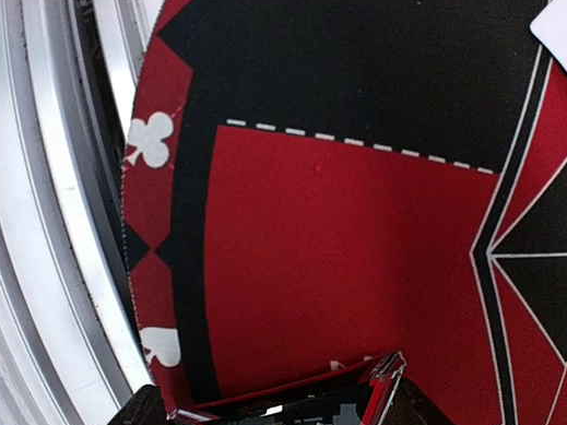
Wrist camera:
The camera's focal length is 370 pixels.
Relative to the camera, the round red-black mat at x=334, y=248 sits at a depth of 9.6 cm.
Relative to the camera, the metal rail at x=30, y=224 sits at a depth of 10.2 cm.
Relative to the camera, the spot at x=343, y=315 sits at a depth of 9.8 cm.
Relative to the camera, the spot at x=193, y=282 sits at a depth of 9.9 cm.
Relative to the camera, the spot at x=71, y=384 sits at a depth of 10.8 cm.
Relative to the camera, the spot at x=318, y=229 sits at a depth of 9.6 cm.
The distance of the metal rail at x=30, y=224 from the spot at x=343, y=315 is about 10.2 cm.
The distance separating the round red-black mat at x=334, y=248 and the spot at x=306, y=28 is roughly 5.8 cm.
